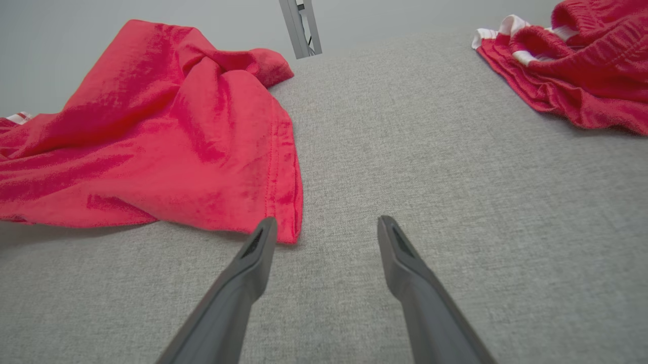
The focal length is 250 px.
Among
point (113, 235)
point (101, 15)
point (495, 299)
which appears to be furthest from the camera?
point (101, 15)

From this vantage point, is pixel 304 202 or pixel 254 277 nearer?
pixel 254 277

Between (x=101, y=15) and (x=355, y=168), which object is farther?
(x=101, y=15)

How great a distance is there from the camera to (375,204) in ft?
0.465

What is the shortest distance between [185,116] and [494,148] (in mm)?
238

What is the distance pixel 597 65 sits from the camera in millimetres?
137

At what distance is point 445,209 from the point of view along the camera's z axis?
0.132 metres

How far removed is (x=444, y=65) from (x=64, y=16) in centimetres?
84.3

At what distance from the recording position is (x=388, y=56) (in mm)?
278

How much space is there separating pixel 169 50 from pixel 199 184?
0.704 ft

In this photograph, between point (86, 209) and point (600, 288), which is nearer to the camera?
point (600, 288)

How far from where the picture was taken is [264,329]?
0.116 m

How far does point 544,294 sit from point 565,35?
8.86 inches

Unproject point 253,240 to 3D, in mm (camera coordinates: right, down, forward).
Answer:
(-25, 14, 90)

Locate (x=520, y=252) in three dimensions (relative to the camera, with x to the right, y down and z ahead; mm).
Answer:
(90, 23, 112)

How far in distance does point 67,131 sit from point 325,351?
0.902ft

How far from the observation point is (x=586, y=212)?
0.115 meters

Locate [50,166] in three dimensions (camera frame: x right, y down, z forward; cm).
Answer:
(-22.6, -2.9, 19.8)

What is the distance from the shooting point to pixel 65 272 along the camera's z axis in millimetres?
164

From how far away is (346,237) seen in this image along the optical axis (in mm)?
134

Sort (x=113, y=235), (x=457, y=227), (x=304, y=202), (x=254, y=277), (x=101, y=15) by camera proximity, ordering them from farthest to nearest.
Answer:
1. (x=101, y=15)
2. (x=113, y=235)
3. (x=304, y=202)
4. (x=457, y=227)
5. (x=254, y=277)

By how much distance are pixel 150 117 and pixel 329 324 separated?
25.4 cm

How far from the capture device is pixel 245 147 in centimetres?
16.2
